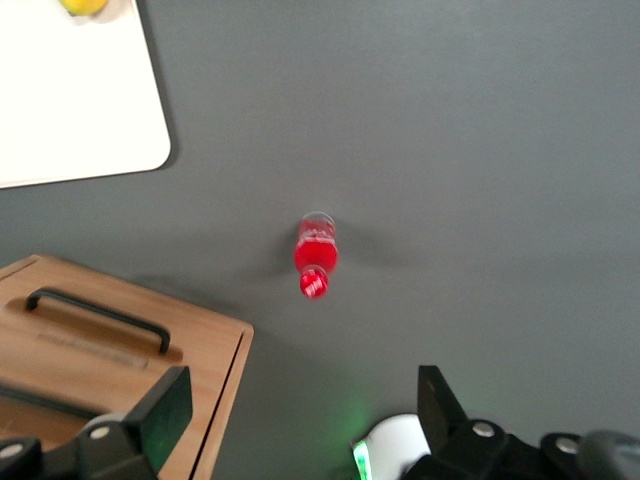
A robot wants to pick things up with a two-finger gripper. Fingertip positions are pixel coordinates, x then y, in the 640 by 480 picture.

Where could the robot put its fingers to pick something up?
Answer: [[292, 256], [340, 282]]

